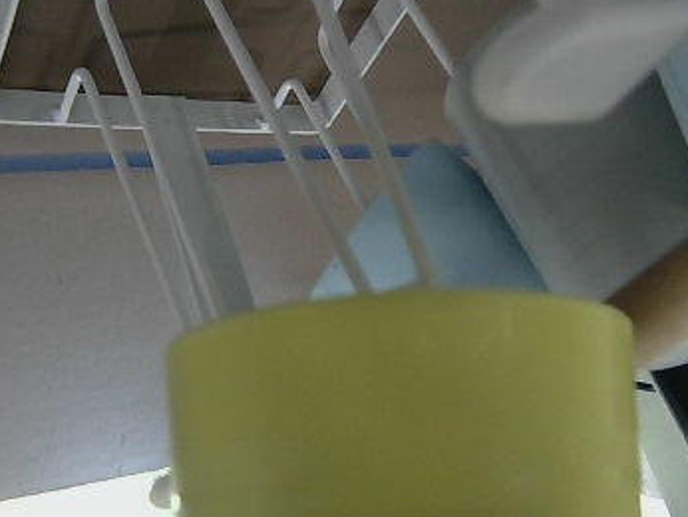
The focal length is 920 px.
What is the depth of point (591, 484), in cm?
10.9
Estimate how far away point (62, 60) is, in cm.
30.0
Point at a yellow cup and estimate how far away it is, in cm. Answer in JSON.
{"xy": [406, 466], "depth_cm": 10.0}
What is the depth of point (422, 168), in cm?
25.1
